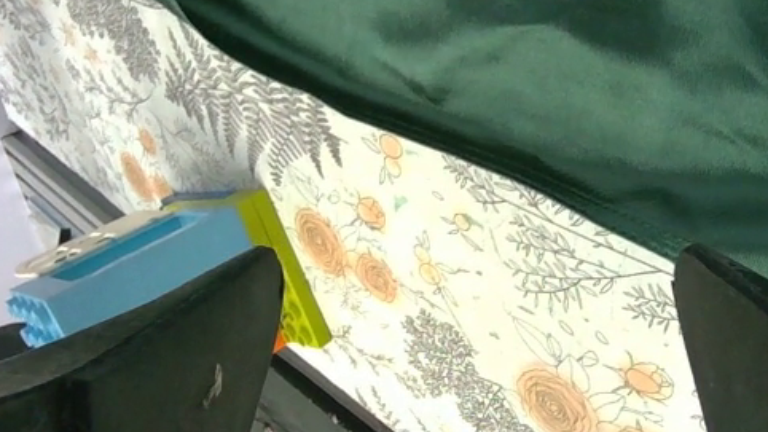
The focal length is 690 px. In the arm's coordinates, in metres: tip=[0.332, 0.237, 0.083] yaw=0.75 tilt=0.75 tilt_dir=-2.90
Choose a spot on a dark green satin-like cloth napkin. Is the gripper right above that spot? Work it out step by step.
Dark green satin-like cloth napkin: pixel (749, 5)
Spot straight below the gripper: (646, 130)
Offset right in the picture ≈ 0.023 m
Offset up in the picture ≈ 0.041 m
Picture right, in the arm's axes = (cos(yaw), sin(yaw)) = (cos(0.75), sin(0.75)) = (0.732, 0.682)
Picture up, in the arm's axes = (-sin(yaw), cos(yaw)) = (-0.682, 0.732)
Move = offset right × picture right + offset up × picture up = 0.023 × (0.732, 0.682) + 0.041 × (-0.682, 0.732) = (-0.011, 0.046) m
Target = tip + move = (0.332, 0.237) + (-0.011, 0.046) = (0.321, 0.283) m
Distance to move = √((-0.011)² + 0.046²) = 0.047 m
Lined up (within 0.02 m)? 0.047 ≥ 0.02, so no
